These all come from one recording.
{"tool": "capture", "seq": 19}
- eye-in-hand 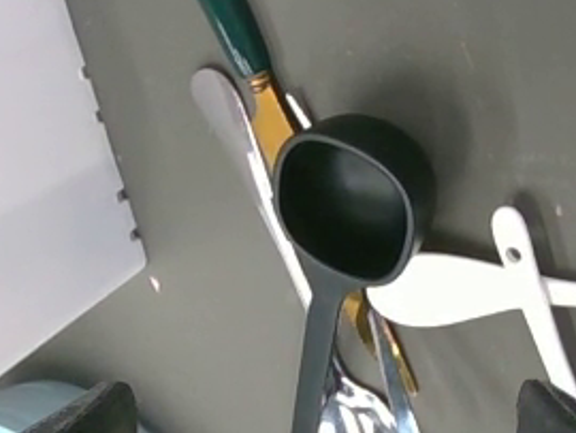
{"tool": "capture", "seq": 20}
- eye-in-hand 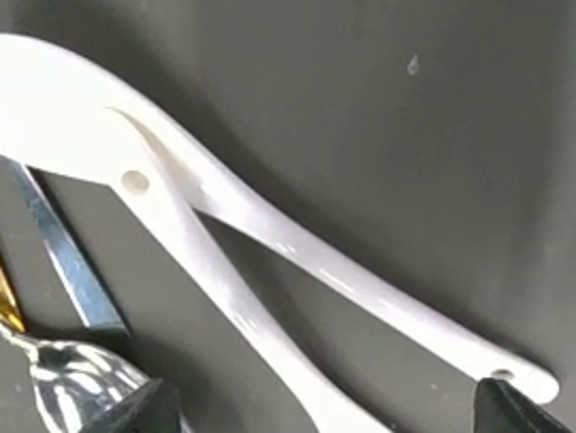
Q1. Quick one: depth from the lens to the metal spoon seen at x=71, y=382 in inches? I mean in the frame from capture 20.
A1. 7.1 in

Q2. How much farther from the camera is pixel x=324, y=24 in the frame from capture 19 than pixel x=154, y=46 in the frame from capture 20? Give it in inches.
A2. 3.9 in

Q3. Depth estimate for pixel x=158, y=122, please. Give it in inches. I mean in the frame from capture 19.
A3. 11.6 in

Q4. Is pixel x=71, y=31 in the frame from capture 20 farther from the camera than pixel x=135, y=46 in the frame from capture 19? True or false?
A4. false

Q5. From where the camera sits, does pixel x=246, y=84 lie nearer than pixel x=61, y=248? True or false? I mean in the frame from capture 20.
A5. true

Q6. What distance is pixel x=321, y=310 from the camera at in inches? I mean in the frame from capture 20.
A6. 6.6 in

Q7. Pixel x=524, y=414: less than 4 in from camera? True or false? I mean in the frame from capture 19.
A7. false

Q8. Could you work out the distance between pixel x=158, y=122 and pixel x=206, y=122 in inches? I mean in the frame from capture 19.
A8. 0.8 in

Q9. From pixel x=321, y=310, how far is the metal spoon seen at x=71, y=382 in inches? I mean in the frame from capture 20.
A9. 2.2 in

